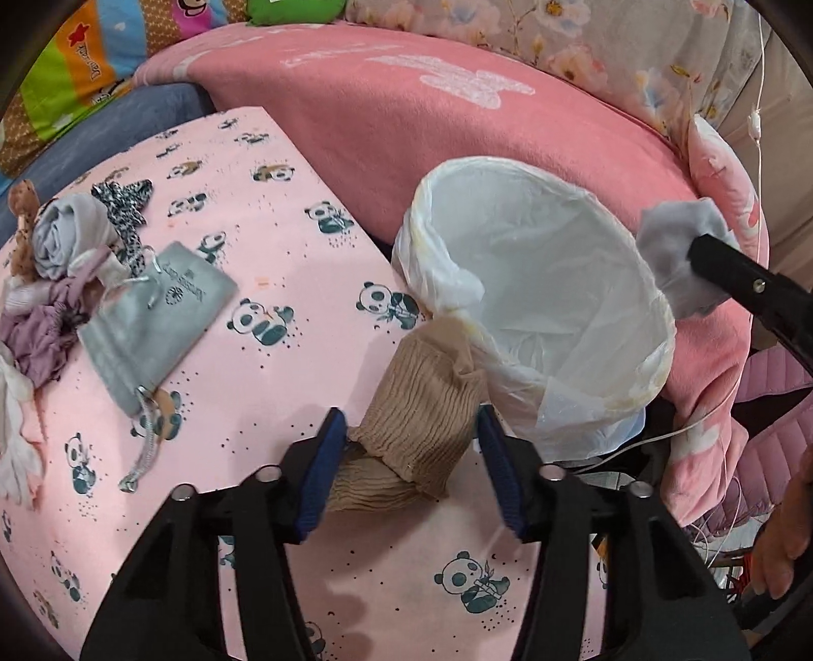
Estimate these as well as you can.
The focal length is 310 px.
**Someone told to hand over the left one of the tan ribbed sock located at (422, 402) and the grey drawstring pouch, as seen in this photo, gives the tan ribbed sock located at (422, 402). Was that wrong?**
Yes.

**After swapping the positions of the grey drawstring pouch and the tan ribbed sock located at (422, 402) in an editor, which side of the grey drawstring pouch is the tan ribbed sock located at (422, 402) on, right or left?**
Left.

